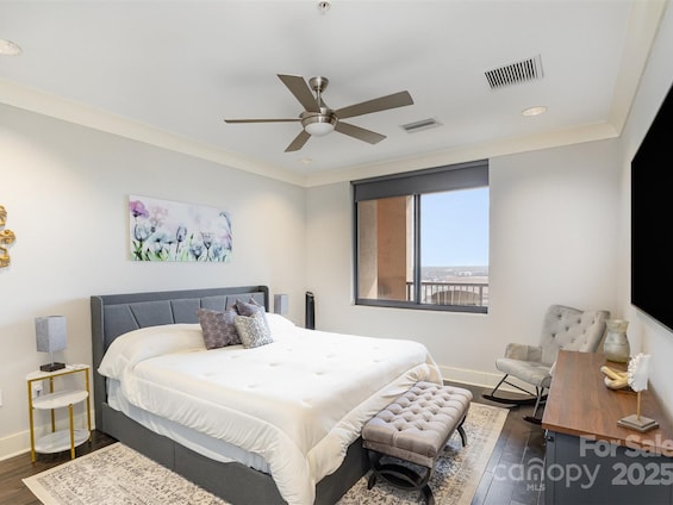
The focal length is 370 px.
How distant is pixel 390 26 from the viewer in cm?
212

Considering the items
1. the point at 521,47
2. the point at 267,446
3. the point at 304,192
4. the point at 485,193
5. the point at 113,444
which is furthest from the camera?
the point at 304,192

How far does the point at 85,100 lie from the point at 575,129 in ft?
15.0

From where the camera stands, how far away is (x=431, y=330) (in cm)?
465

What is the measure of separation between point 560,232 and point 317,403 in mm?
3243

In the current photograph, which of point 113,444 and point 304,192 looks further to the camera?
point 304,192

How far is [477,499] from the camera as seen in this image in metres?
2.25

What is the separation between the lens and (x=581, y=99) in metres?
3.14

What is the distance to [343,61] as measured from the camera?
2457mm

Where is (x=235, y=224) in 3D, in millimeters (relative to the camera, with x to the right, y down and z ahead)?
(-1276, -351, 4532)

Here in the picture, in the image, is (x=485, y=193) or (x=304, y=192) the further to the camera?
(x=304, y=192)

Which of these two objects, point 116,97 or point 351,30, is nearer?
point 351,30

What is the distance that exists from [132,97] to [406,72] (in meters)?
2.18

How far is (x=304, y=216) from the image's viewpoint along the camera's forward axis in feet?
18.7

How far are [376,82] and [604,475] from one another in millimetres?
2619

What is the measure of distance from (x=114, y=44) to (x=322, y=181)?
3531 millimetres

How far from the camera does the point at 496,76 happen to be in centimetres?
273

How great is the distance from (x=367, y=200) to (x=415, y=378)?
114 inches

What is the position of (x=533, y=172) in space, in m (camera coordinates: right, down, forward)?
(2.12, -0.87, 4.05)

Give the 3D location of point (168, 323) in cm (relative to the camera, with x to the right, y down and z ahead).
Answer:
(-166, 70, 353)

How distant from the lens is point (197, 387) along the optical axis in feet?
7.51

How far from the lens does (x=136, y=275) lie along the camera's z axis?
3.47 m

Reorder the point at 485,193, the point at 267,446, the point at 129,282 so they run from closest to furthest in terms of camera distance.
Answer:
the point at 267,446 → the point at 129,282 → the point at 485,193
